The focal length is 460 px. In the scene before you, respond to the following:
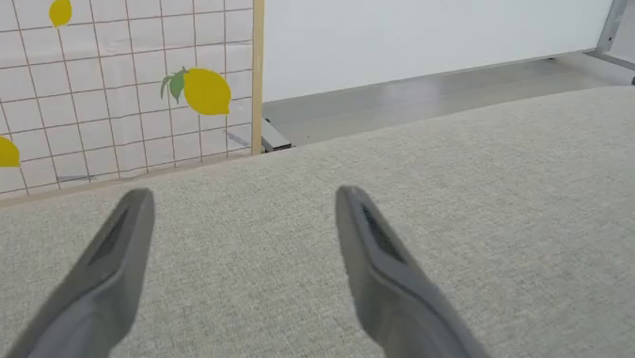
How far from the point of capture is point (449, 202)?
0.823 ft

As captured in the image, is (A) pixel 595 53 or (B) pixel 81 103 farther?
(A) pixel 595 53

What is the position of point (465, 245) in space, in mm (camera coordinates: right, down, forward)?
(64, 29, 222)

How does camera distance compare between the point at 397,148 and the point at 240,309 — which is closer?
the point at 240,309

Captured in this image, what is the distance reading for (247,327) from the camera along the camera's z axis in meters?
0.164

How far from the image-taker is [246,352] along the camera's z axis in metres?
0.155

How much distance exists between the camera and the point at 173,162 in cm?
71.8

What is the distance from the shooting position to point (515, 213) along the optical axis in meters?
0.250

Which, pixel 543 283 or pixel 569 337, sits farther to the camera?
pixel 543 283

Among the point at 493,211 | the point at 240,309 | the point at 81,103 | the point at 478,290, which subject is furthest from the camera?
the point at 81,103

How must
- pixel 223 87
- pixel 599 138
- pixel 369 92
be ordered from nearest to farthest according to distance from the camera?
pixel 599 138, pixel 223 87, pixel 369 92

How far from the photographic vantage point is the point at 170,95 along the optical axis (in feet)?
2.161

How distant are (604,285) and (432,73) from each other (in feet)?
3.273

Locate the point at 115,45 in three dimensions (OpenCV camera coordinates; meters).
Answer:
(-0.270, -0.181, 0.583)

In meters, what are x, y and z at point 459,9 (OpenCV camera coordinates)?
(0.306, -0.375, 1.091)

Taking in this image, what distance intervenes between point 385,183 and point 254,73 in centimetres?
50.2

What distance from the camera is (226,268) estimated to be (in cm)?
18.8

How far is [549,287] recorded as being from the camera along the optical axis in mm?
206

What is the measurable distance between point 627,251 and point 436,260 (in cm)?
9.3

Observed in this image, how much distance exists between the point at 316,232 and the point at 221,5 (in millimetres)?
510

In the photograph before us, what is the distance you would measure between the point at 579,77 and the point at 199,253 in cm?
140.5

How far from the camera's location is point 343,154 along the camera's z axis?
0.281 metres
